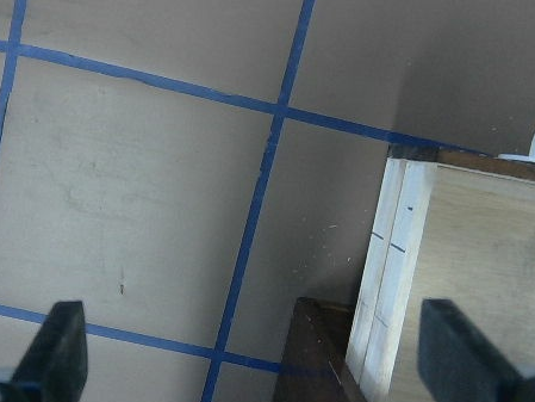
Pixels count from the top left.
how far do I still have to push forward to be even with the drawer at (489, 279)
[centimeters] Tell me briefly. Around 23 centimeters to go.
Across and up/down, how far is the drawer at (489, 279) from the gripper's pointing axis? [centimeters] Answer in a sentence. The gripper should go 18 centimeters right and 9 centimeters down.
